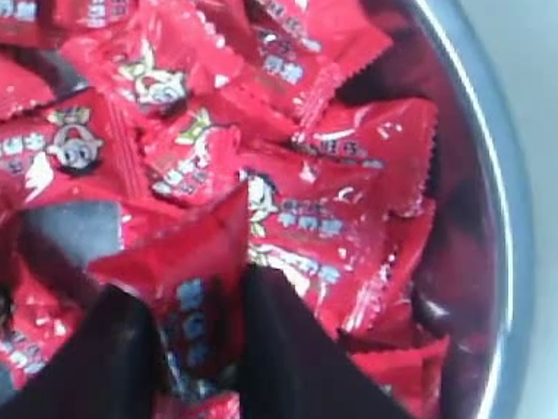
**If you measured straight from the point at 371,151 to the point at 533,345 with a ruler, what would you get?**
9.0 cm

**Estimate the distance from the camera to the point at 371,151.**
16.7 cm

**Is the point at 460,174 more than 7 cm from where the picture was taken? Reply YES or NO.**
YES

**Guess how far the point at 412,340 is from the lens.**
18.4 cm

